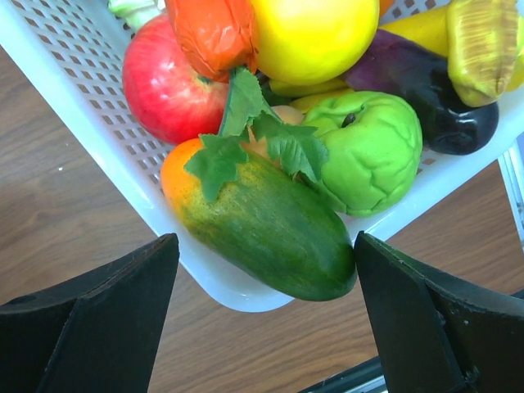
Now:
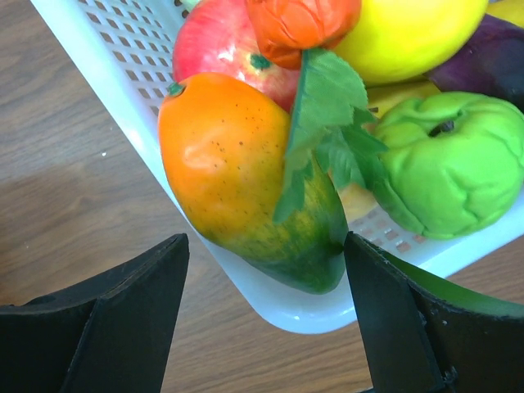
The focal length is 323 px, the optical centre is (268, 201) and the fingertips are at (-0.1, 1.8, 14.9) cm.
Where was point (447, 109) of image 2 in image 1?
[353, 104]
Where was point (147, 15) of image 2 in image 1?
[97, 37]
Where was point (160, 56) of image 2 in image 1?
[111, 74]
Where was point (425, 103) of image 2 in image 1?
[337, 101]
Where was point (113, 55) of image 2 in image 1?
[64, 70]
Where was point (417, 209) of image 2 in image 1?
[335, 188]
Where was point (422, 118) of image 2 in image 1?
[334, 113]
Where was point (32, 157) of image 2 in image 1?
out of view
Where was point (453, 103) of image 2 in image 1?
[357, 100]
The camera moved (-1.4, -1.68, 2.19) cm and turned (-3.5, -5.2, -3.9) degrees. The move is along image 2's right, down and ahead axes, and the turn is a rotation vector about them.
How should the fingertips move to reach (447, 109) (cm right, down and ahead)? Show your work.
In image 1: (353, 104)
Lens distortion: small
Corrected for the turn = (353, 104) rotated by (3.5, 5.2, 3.9) degrees = (395, 86)
Parallax in x = 395 − 447 = -52 px
Pixels from centre = 395 − 268 = 127 px
Depth = (focal length × move right − pixels from centre × move ahead) / parallax = (323 × (-1.4) − 127 × 2.19) / (-52) = (-452.2 − 278.13) / (-52) = -730.33 / (-52) = 14.0 cm
Right of the camera = (x − centre x) × depth / focal length = (447 − 268) × 14.0 / 323 = 7.8 cm
Down from the camera = (y − centre y) × depth / focal length = (109 − 201) × 14.0 / 323 = -4.0 cm
Offset = (right, down, depth) − fingertips = (7.8, -4.0, 14.0) − (-0.1, 1.8, 14.9) = (7.9, -5.8, -0.9) cm
Between the fingers? no
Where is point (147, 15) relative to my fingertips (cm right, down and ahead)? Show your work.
In image 1: (97, 37)
Lens distortion: small
Corrected for the turn = (97, 37) rotated by (3.5, 5.2, 3.9) degrees = (140, 9)
Parallax in x = 140 − 147 = -7 px, too small to triangulate
Depth ≈ 20.6 cm
Right of the camera ≈ -7.8 cm
Down from the camera ≈ -12.1 cm
Offset = (right, down, depth) − fingertips = (-7.8, -12.1, 20.6) − (-0.1, 1.8, 14.9) = (-7.7, -13.9, 5.7) cm
Between the fingers? no
